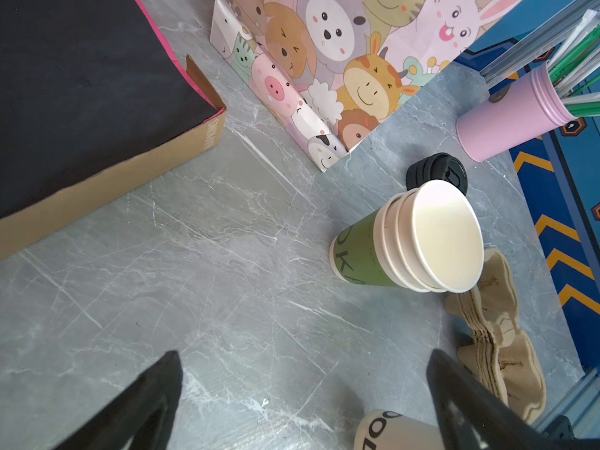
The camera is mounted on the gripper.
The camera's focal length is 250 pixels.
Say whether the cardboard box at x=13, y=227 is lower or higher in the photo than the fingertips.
Higher

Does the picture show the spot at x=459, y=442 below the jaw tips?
Yes

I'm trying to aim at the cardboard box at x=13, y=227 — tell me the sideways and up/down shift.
Left: 7.5 inches, up: 0.4 inches

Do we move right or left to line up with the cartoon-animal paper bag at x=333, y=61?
Right

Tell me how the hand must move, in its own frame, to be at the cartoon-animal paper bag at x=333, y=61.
Right: 1.0 inches, up: 4.2 inches, forward: 8.2 inches

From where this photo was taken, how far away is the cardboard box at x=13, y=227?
6.4 inches

